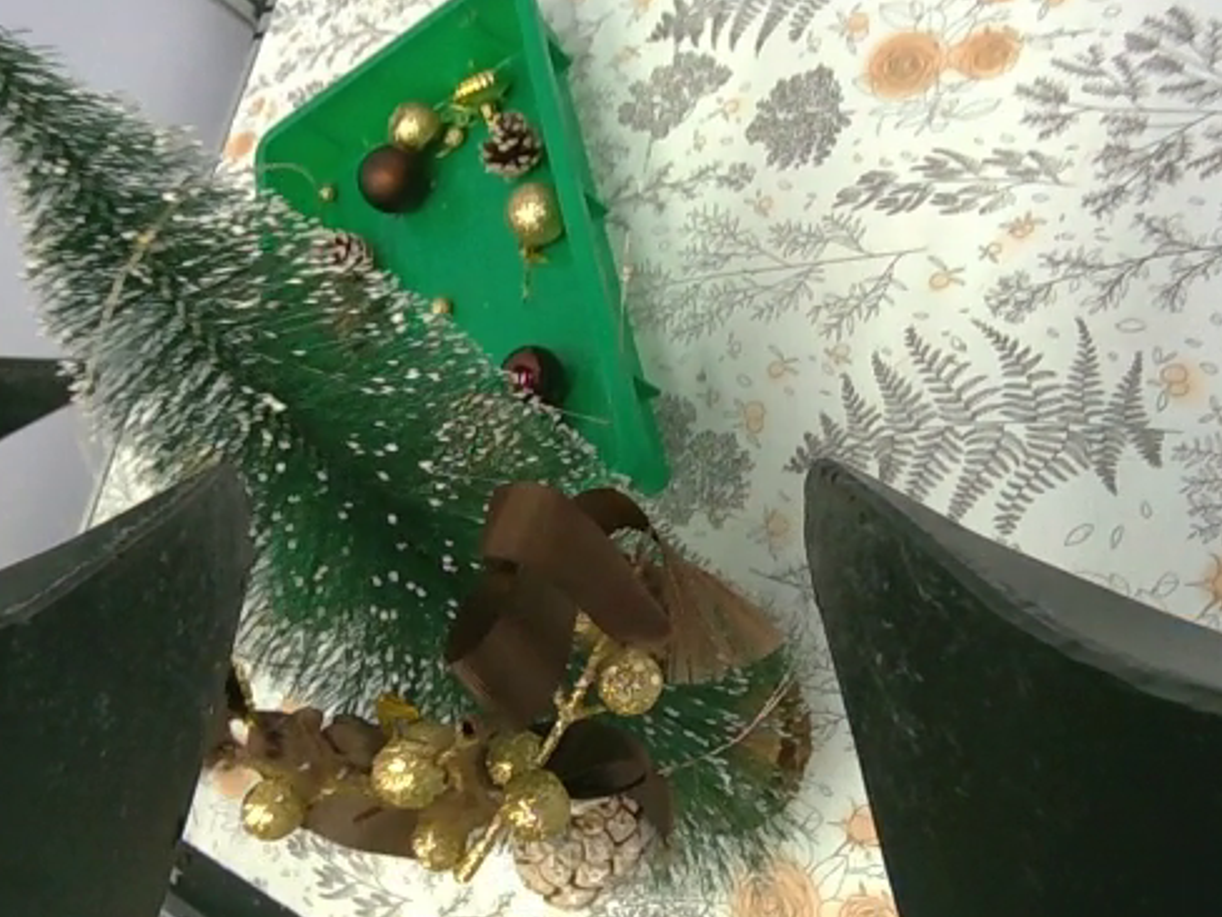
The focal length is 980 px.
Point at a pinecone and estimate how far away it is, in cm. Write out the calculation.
Position in the image: (569, 868)
Edge pixels: (534, 889), (638, 815)
Apparent size = √((638 - 534)² + (889 - 815)²) = 128 px
Actual size ≈ 3.1 cm
Depth = focal length × actual size / apparent size = 980 × 3.1 / 128 = 23.7 cm
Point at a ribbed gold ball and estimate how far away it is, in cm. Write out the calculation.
Position in the image: (409, 780)
Edge pixels: (371, 774), (444, 774)
Apparent size = 444 - 371 = 73 px
Actual size ≈ 1.4 cm
Depth = focal length × actual size / apparent size = 980 × 1.4 / 73 = 18.8 cm
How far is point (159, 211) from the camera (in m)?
0.195
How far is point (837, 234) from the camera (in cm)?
50.4
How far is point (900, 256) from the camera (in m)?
0.481
